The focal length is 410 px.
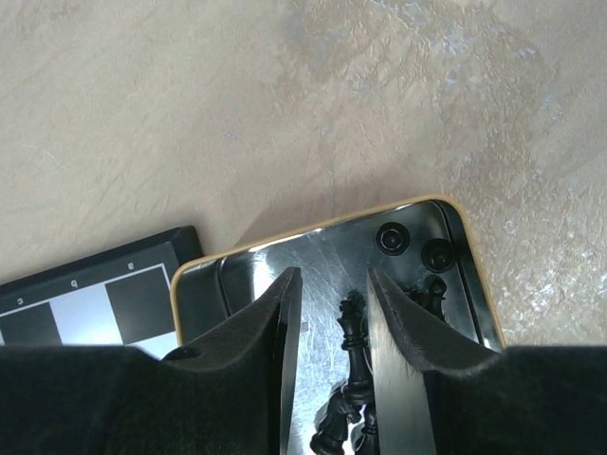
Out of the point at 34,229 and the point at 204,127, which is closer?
the point at 204,127

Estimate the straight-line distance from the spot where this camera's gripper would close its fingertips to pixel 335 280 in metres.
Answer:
0.047

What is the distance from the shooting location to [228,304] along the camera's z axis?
0.681 feet

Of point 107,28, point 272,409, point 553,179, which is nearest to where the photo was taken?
point 272,409

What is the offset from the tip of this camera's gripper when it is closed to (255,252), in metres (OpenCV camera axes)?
(-0.034, -0.005, 0.054)

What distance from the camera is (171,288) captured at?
7.25 inches

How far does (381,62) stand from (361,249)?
0.290ft

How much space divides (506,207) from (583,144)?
4.3 cm

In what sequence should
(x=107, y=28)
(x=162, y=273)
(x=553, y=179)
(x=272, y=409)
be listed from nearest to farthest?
(x=272, y=409) → (x=553, y=179) → (x=162, y=273) → (x=107, y=28)

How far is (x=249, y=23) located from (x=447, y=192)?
12.5cm

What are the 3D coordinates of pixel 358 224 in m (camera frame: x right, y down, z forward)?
(0.026, -0.002, 0.192)

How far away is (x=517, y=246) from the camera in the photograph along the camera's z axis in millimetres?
181

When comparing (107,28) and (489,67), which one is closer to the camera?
(489,67)

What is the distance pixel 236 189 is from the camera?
0.207 m

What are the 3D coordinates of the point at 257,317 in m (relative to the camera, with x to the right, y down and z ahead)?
(-0.011, 0.021, 0.098)

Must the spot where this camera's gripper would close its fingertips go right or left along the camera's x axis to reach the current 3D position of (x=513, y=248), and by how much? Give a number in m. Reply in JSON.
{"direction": "right", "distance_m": 0.085}

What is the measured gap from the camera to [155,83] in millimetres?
215

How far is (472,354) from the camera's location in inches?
2.72

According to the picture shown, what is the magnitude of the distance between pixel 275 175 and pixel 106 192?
91 millimetres

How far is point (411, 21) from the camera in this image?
188 mm

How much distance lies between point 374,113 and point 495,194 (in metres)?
0.068

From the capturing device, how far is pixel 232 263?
205 mm

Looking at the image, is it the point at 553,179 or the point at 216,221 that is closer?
the point at 553,179

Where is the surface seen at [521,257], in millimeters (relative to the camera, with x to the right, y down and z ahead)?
(100, 14, 180)

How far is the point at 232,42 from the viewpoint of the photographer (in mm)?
206

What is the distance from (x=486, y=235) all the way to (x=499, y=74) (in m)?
0.073

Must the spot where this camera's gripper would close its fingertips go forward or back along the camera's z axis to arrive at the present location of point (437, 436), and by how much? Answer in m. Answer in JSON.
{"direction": "back", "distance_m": 0.095}
